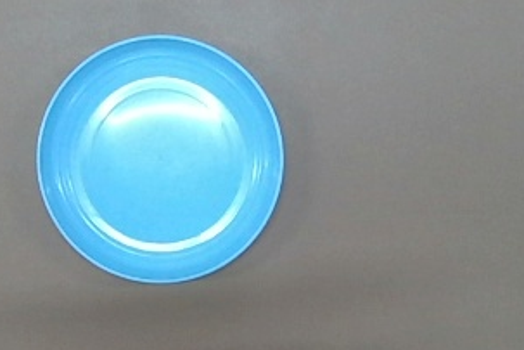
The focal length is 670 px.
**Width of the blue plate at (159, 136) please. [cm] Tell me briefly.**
Somewhere near 19.5 cm.

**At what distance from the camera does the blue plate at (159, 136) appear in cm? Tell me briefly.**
Roughly 55.0 cm.

